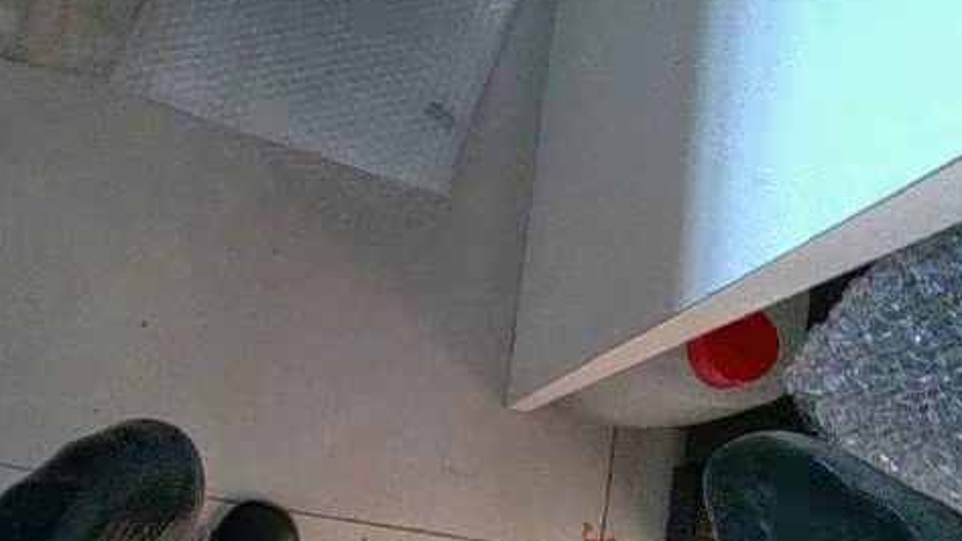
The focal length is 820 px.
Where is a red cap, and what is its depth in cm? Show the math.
Location: (737, 352)
Opposite edges: (694, 373), (778, 337)
Apparent size = √((778 - 694)² + (373 - 337)²) = 91 px
Real size ≈ 5.2 cm
Depth = focal length · real size / apparent size = 820 · 5.2 / 91 = 46.9 cm
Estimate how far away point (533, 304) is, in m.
0.603
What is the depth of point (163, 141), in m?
0.664
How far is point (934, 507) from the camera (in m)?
0.074
